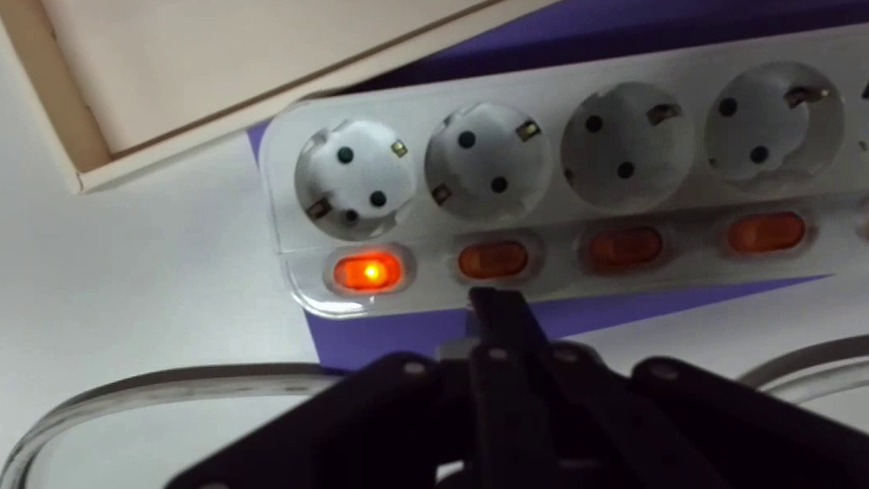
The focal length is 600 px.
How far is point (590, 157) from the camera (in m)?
0.199
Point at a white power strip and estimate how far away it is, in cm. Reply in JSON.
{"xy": [494, 161], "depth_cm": 20.0}
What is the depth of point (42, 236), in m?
0.248
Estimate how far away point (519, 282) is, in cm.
19.6
